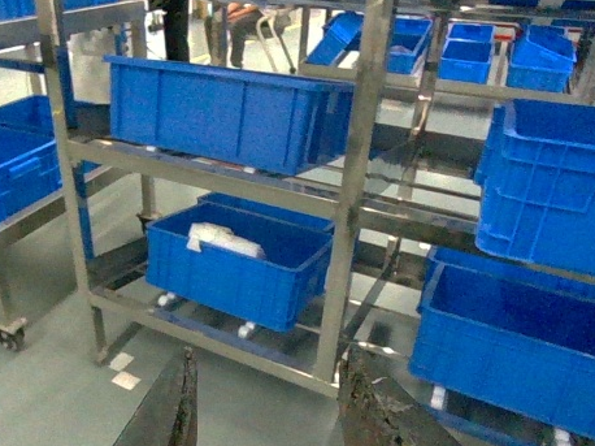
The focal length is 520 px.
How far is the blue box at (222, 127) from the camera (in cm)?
99.9
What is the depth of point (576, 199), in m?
0.631
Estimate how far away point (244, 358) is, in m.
1.188
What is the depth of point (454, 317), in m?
1.039
